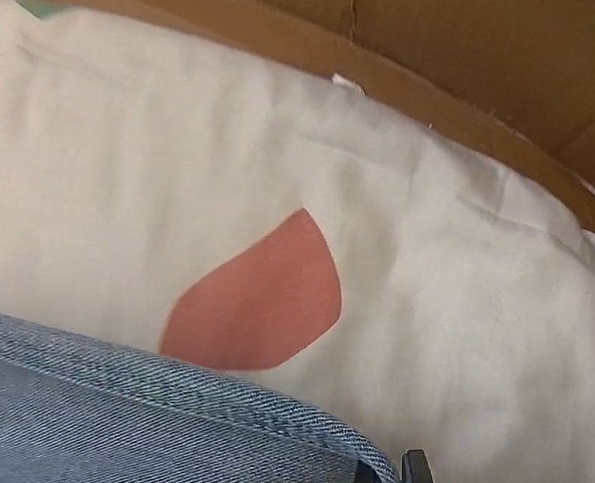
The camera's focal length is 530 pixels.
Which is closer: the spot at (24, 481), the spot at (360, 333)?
The spot at (24, 481)
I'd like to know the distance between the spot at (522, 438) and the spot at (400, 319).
Around 0.065 meters
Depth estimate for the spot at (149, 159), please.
Around 0.223 meters
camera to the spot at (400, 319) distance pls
Around 0.199 meters
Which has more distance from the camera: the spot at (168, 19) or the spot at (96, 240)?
The spot at (168, 19)
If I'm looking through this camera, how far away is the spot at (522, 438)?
Around 0.179 meters
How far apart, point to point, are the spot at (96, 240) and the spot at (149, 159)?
Around 0.040 meters
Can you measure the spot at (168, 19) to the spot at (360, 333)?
Around 0.178 meters
